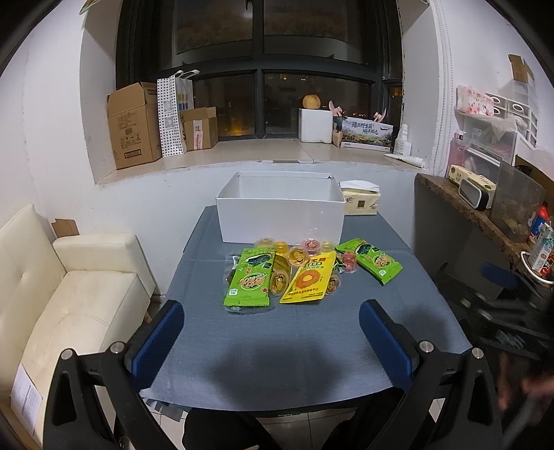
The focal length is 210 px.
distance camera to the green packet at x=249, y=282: 36.5 cm
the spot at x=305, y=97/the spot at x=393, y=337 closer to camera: The spot at x=393, y=337
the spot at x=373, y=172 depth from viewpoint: 72.4 cm
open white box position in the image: x=281, y=217
